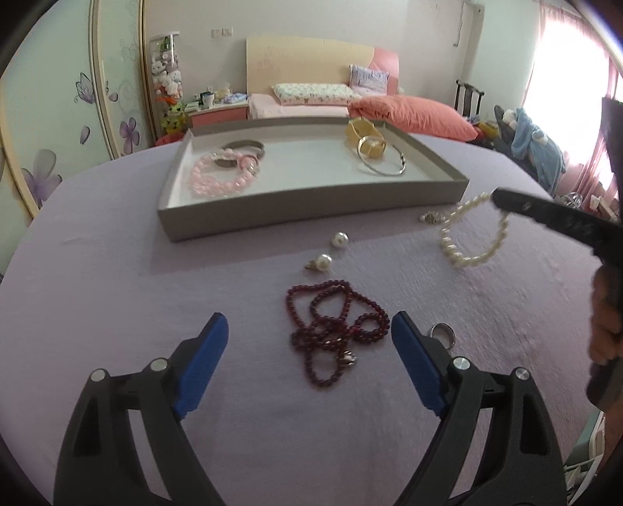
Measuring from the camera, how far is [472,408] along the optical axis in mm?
47

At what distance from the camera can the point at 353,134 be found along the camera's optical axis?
0.316 m

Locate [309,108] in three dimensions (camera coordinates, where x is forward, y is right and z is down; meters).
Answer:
(1.463, -0.009, -1.027)

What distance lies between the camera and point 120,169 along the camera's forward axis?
10.78 inches

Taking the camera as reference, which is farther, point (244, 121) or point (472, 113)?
point (472, 113)

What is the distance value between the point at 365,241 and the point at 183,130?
2.038 meters

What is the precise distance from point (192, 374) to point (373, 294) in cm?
12.9

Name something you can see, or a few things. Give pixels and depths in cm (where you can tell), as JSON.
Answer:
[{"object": "dark red bead necklace", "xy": [334, 327]}, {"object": "ring", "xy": [442, 334]}, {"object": "table", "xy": [116, 311], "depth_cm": 13.2}, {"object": "pearl bracelet", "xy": [472, 233]}]

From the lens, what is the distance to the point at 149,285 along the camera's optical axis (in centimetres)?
15.2

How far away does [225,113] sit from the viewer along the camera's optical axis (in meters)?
1.514

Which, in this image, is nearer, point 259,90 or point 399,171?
point 399,171

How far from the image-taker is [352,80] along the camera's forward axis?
5.675ft

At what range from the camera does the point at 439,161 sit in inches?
10.81

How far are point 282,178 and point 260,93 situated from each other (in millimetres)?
1997

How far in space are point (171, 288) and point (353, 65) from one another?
2330 mm

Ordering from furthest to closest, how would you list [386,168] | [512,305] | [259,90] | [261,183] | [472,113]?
1. [472,113]
2. [259,90]
3. [386,168]
4. [261,183]
5. [512,305]

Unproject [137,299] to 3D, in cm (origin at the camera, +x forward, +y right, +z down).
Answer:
(14.2, -12.9, 3.4)

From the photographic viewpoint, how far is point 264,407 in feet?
0.357
